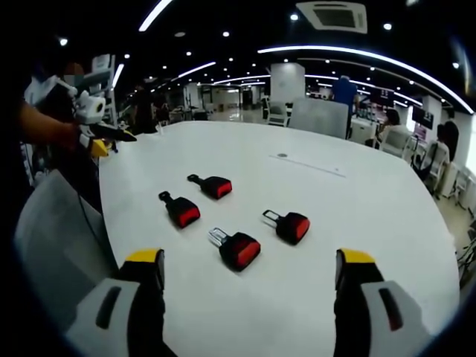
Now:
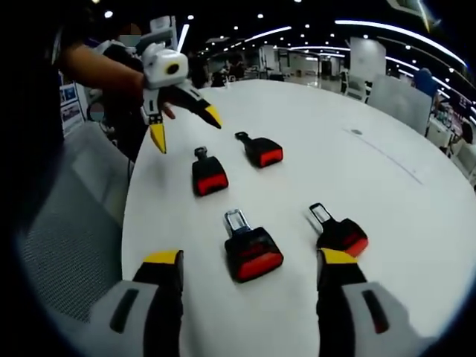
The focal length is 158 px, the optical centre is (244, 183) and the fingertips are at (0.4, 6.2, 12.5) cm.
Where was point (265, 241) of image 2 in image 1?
[245, 238]
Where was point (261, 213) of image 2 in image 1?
[231, 226]
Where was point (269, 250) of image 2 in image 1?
[250, 241]
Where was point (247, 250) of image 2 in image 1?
[237, 246]
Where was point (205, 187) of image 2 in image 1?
[185, 219]
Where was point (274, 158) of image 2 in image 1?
[226, 189]
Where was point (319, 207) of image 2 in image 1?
[269, 212]
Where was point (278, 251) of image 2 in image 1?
[256, 241]
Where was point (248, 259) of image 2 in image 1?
[240, 251]
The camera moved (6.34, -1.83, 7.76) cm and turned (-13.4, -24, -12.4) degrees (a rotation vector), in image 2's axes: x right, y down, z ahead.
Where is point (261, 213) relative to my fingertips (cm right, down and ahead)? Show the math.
Match in image 1: (231, 226)
Lens distortion: small
Without the rotation = (231, 226) rotated by (13.4, 24, 12.4) degrees = (293, 192)
Shift in x = 293 - 261 = 32 px
Pixels from centre = 293 - 244 = 49 px
Depth = (focal length * move right - pixels from centre * move ahead) / shift = (158 * 6.34 - 49 * 7.76) / 32 = (1001.72 - 380.24) / 32 = 621.48 / 32 = 19.4 cm
Right of the camera = (x - centre x) * depth / focal length = (261 - 244) * 19.4 / 158 = 2.1 cm
Down from the camera = (y - centre y) * depth / focal length = (213 - 183) * 19.4 / 158 = 3.7 cm
Offset = (right, down, depth) - fingertips = (2.1, 3.7, 19.4) - (0.4, 6.2, 12.5) = (1.7, -2.5, 6.9) cm
Would the fingertips close on that exact spot? no
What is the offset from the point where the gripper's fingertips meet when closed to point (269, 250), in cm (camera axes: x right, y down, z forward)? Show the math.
Match in image 1: (250, 241)
Lens distortion: too large to triangulate
Depth ~ 13.6 cm
Right of the camera ~ 2.4 cm
Down from the camera ~ 6.3 cm
Offset = (right, down, depth) - fingertips = (2.4, 6.3, 13.6) - (0.4, 6.2, 12.5) = (2.0, 0.1, 1.1) cm
Would the fingertips close on that exact spot? maybe
